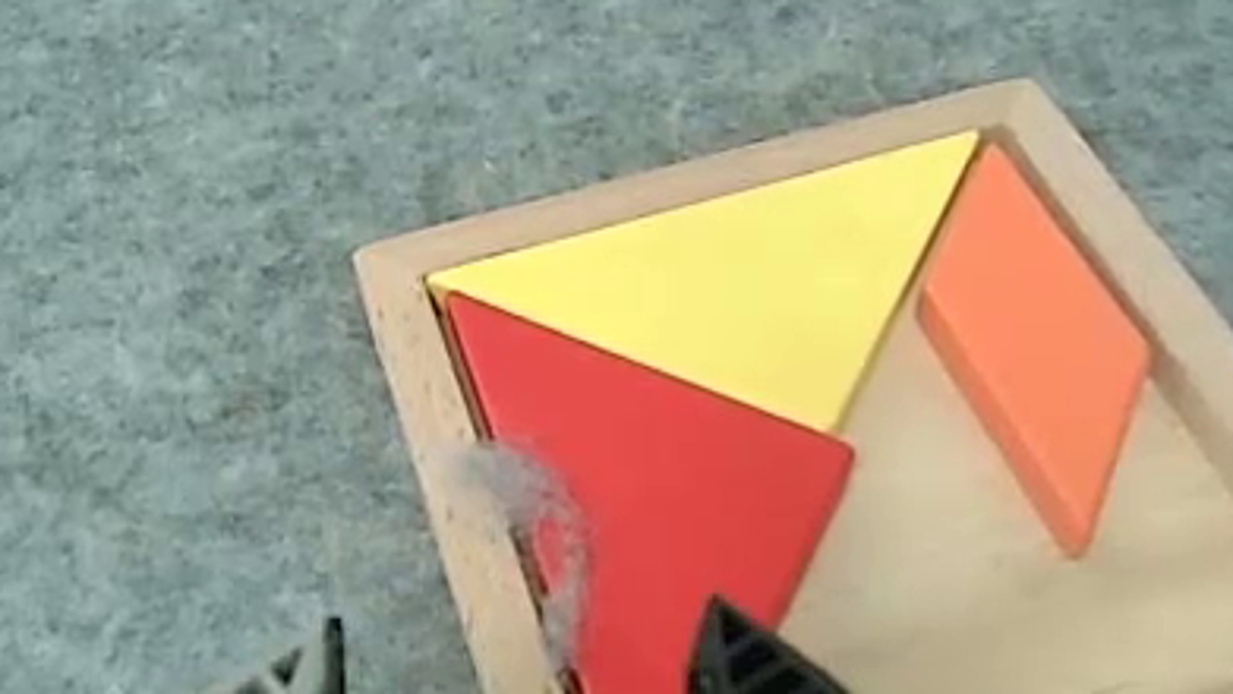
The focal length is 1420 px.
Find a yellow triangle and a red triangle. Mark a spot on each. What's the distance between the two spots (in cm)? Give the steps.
Yellow triangle: at (758, 291), depth ≈ 22.3 cm
Red triangle: at (704, 493), depth ≈ 20.3 cm
Difference in the image plane ≈ 3.3 cm
Depth difference = 22.3 − 20.3 = 2.0 cm
Straight-line distance = √(difference in the image plane² + depth difference²) = √(3.3² + 2.0²) = 3.9 cm
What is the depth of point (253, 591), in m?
0.211
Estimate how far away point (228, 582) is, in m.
0.212
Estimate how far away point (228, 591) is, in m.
0.211
